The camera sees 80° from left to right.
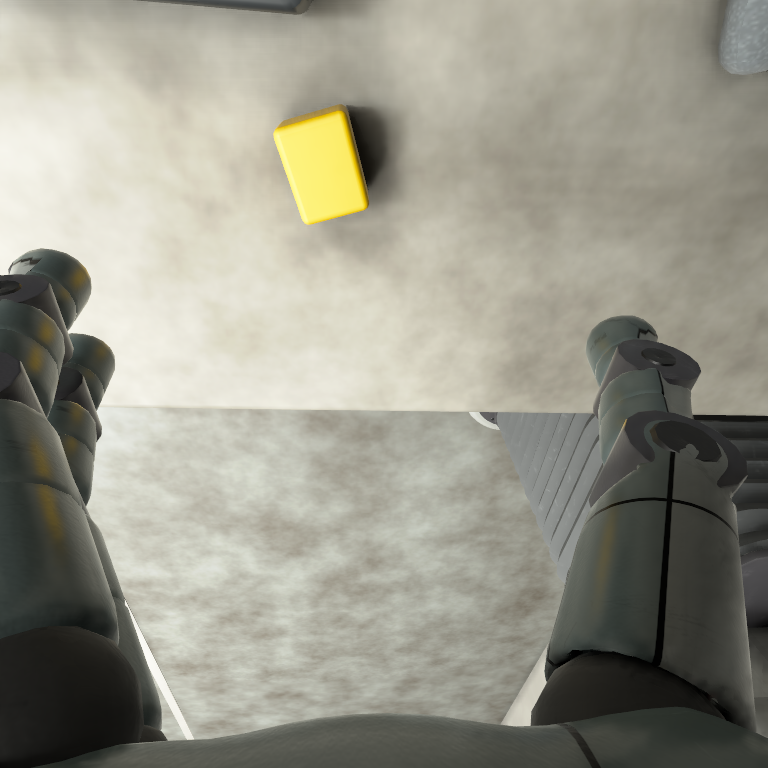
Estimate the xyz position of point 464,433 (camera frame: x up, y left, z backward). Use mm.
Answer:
(-171, -278, -1587)

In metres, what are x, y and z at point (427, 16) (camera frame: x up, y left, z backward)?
(0.186, -0.022, -0.233)

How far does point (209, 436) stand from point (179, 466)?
0.188 metres

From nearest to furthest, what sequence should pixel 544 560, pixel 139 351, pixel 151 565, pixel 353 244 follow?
pixel 353 244, pixel 139 351, pixel 151 565, pixel 544 560

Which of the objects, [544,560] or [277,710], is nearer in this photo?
[544,560]

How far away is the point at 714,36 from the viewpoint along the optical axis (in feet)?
0.804

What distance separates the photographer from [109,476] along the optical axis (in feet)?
5.258

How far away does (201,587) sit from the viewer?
2044mm

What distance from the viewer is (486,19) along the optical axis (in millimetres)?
235

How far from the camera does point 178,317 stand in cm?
32.2

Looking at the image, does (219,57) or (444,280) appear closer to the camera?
(219,57)

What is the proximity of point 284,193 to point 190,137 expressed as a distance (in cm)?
5.7

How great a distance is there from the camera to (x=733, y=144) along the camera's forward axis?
0.278 m

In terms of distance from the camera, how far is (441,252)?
306 millimetres

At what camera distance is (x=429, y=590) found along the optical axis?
2.179 meters

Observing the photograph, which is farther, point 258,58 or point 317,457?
point 317,457

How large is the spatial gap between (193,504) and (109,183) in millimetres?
1648

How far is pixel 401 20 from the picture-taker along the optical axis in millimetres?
233

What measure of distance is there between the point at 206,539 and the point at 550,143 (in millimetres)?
1928

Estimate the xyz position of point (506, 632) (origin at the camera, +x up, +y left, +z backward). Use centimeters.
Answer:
(-134.0, -66.1, -248.1)

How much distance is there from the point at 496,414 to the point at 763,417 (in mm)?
570

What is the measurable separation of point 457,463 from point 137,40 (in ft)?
5.134

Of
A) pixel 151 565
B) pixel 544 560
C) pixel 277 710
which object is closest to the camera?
pixel 151 565
